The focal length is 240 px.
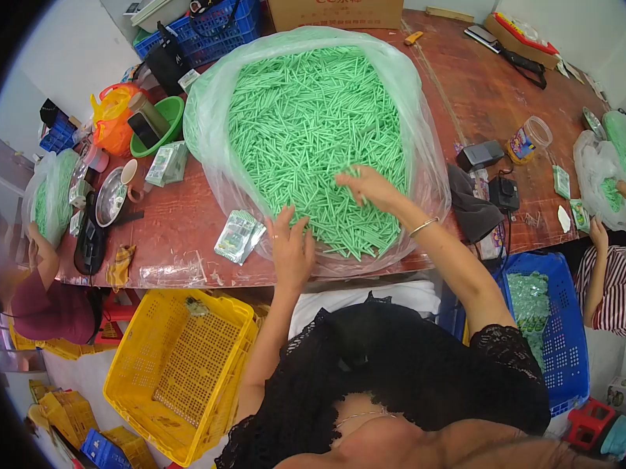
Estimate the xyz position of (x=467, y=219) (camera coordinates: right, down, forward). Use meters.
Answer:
(0.336, -0.034, 0.445)

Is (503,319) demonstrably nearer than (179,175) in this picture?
Yes

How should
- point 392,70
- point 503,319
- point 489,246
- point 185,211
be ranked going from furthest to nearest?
point 185,211, point 489,246, point 392,70, point 503,319

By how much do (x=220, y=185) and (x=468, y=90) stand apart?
0.802m

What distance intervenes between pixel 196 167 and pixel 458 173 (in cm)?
68.0

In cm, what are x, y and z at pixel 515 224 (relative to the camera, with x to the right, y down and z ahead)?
(52.3, -2.8, 46.0)

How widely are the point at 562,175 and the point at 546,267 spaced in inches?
15.13

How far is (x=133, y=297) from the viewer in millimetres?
1197

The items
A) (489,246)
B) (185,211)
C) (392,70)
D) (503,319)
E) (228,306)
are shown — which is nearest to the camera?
(503,319)

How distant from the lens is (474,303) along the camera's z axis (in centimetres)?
29.8

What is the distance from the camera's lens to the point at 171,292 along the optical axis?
2.652 ft

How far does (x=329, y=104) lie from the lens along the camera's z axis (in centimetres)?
52.6

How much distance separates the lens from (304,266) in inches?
17.06

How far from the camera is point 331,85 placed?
0.515m

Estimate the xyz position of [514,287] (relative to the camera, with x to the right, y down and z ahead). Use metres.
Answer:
(0.753, 0.206, 0.652)

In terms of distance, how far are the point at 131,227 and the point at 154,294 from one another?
0.840 feet

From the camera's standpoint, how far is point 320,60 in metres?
0.498

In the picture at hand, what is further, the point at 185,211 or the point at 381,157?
the point at 185,211

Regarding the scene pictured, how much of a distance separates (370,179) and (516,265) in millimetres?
697

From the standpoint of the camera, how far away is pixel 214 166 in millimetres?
489

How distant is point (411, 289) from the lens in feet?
1.874

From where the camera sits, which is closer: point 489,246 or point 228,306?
point 489,246

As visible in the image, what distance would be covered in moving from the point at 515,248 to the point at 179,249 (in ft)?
2.852
